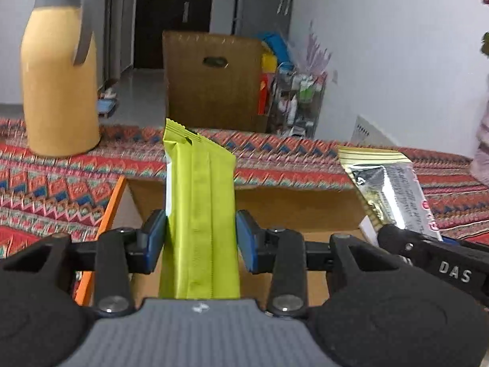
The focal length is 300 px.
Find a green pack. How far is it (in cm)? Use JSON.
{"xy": [200, 221], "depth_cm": 14.1}
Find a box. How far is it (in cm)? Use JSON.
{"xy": [287, 201], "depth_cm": 33.2}
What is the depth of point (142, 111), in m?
2.921
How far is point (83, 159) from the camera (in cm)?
47.4
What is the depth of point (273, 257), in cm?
10.0
